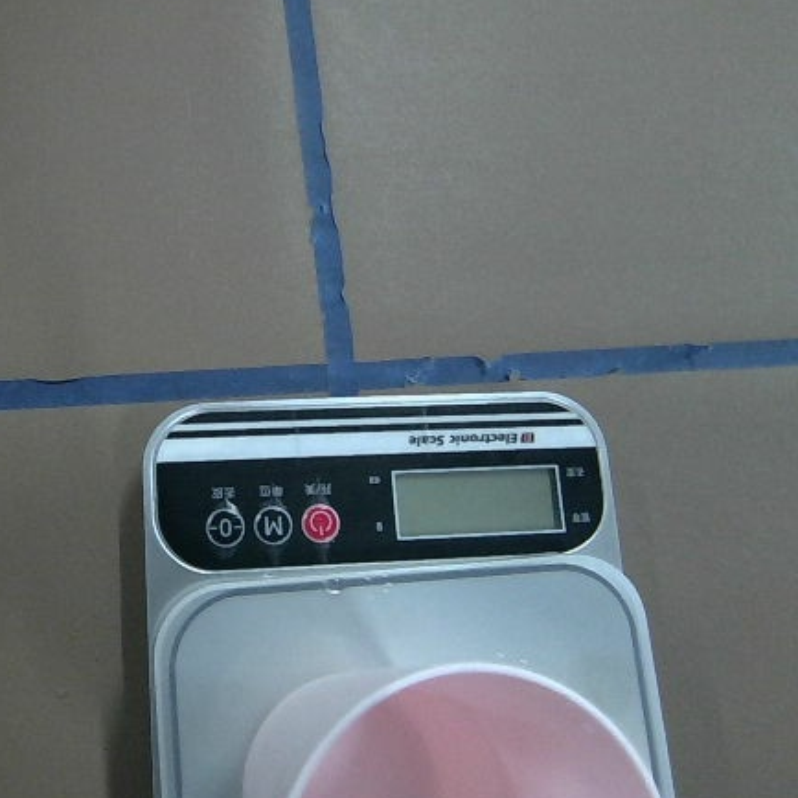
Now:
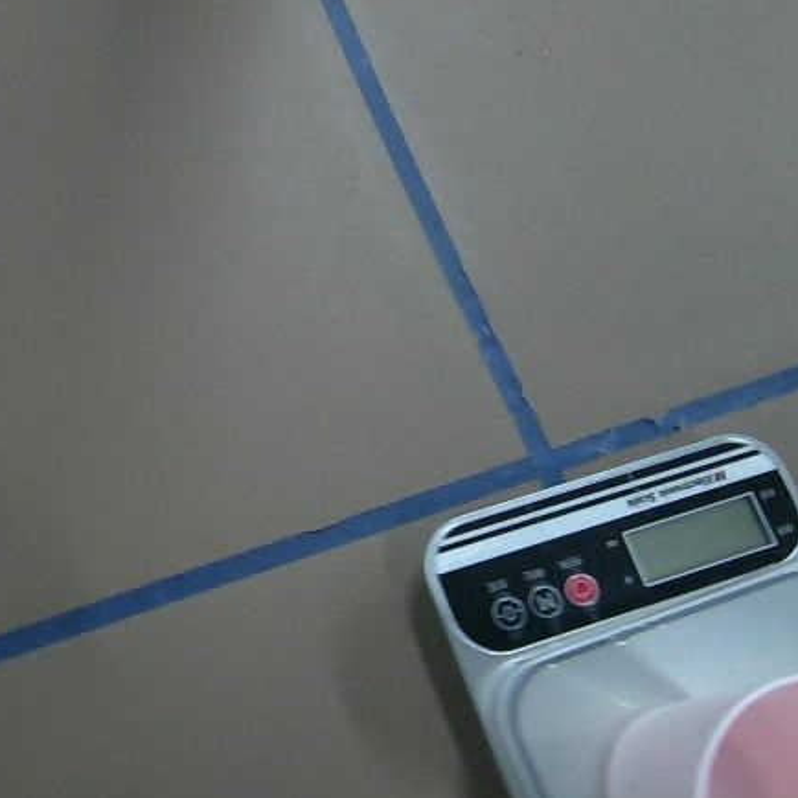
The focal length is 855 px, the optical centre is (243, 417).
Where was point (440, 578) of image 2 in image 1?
[158, 467]
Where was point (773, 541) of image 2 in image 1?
[562, 526]
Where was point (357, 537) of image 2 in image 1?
[92, 401]
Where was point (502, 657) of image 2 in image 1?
[199, 575]
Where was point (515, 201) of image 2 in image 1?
[407, 70]
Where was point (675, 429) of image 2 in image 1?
[504, 377]
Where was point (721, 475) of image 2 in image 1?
[529, 437]
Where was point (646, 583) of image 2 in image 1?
[399, 536]
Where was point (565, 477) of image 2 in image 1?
[354, 394]
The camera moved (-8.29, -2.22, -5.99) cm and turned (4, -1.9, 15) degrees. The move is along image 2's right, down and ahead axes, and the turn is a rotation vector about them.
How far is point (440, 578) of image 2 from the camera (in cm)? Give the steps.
Match in image 1: (158, 467)
Lens distortion: small
Corrected for the turn = (158, 467) rotated by (-4, 1.9, -15) degrees = (209, 543)
Parallax in x = 209 - 440 = -231 px
Pixels from centre = 209 - 243 = -34 px
Depth = (focal length * move right - pixels from centre * move ahead) / parallax = (855 * (-8.29) - (-34) * (-5.99)) / (-231) = (-7087.95 - 203.66) / (-231) = -7291.61 / (-231) = 31.6 cm
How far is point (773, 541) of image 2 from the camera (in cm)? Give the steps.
Match in image 1: (562, 526)
Lens distortion: small
Corrected for the turn = (562, 526) rotated by (-4, 1.9, -15) degrees = (623, 496)
Parallax in x = 623 - 773 = -150 px
Pixels from centre = 623 - 243 = 380 px
Depth = (focal length * move right - pixels from centre * move ahead) / parallax = (855 * (-8.29) - 380 * (-5.99)) / (-150) = (-7087.95 - (-2276.2)) / (-150) = -4811.75 / (-150) = 32.1 cm
